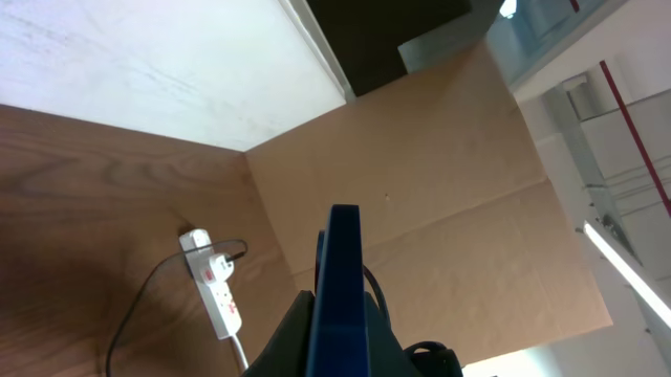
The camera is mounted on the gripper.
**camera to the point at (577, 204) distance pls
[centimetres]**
317.2

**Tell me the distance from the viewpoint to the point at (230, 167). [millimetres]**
937

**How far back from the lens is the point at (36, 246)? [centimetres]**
38.6

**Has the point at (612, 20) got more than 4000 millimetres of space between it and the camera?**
nope

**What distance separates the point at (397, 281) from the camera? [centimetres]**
96.5

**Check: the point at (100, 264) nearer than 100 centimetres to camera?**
yep

